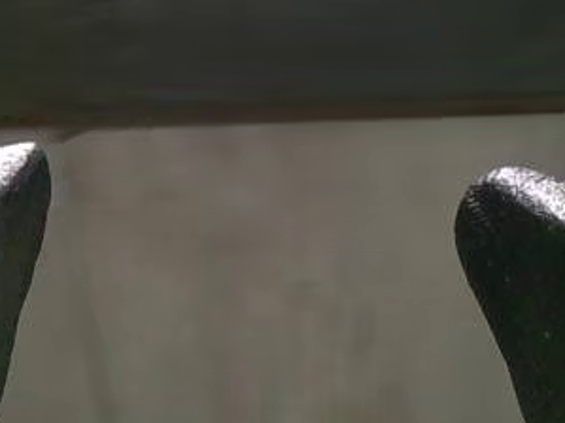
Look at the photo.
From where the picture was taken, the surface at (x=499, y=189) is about 3.8 inches away.
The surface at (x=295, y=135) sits 16.3 inches from the camera.
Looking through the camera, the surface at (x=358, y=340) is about 20.5 inches away.
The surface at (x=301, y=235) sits 18.2 inches from the camera.
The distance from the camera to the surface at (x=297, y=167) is 16.9 inches.
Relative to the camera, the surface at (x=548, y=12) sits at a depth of 14.3 inches.
